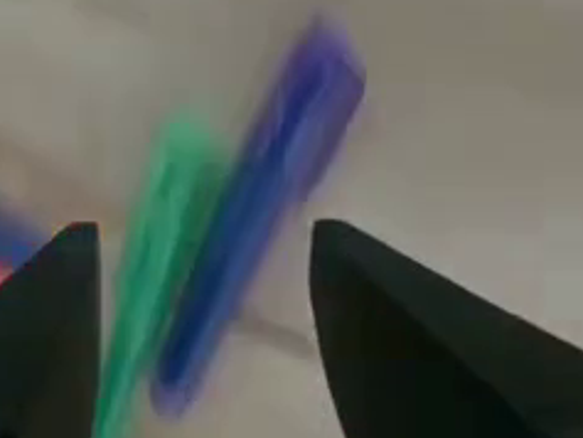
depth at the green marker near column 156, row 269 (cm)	15.3
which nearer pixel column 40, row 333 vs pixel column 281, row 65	pixel column 40, row 333
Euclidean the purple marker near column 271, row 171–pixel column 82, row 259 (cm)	5.8
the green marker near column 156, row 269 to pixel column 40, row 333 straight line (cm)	8.3
